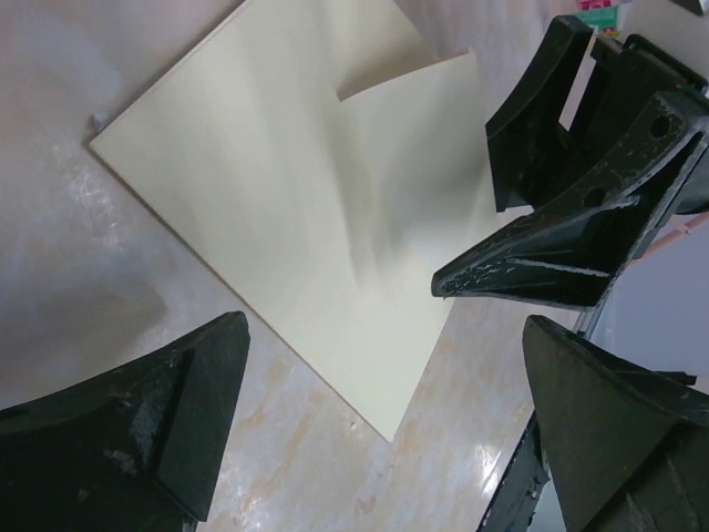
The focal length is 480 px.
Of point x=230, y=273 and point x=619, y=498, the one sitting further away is point x=230, y=273.
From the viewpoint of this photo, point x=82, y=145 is 13 cm away.
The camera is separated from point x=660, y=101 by 16 cm.
